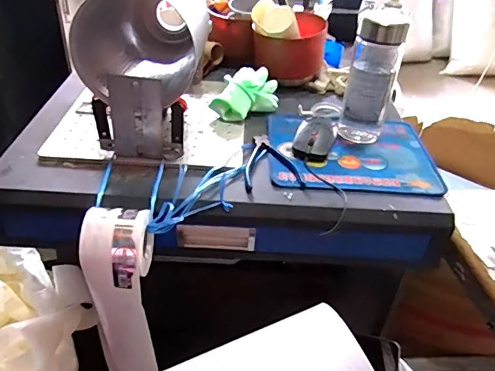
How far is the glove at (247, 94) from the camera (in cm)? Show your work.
Endpoints: (208, 104), (278, 104)
Actual size: about 12.3 cm
Size in pixels = 278 - 208 = 70 px
Focal length: about 440 px
Depth = focal length * actual size / size in pixels = 440 * 12.3 / 70 = 77.3 cm
